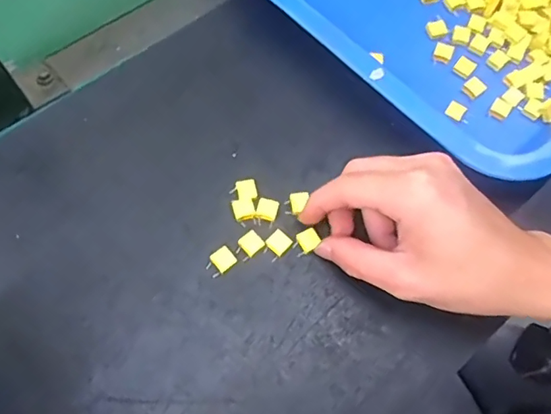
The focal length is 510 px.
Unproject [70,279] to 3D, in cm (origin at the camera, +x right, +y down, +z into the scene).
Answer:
(-12.8, 4.6, 32.0)

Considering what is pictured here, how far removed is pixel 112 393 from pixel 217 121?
0.192 m

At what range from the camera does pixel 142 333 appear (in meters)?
0.307

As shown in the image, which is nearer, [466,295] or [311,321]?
[466,295]

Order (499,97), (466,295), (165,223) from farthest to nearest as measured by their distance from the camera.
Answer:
(499,97), (165,223), (466,295)

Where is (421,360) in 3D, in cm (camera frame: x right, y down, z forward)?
(8.7, 9.2, 30.5)

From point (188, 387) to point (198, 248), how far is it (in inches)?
3.30

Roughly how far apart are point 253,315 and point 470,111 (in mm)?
214

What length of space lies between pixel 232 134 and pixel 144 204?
0.262 feet

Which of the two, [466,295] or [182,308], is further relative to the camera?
[182,308]

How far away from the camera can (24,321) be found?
0.308 metres

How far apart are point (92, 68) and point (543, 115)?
332 mm

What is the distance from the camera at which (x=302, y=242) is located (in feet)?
1.085

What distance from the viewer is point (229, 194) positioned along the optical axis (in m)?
0.343

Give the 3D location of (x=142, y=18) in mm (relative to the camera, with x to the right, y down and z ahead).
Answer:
(-106, -150, 408)

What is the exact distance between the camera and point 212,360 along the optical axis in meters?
0.301

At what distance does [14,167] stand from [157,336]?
152 mm

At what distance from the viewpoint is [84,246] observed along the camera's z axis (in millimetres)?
328

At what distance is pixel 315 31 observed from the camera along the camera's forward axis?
357mm

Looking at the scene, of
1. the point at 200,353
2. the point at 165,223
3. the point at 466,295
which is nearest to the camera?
the point at 466,295

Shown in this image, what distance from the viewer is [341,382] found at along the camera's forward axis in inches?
11.78

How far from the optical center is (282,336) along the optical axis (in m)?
0.308

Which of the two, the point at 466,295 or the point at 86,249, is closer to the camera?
the point at 466,295
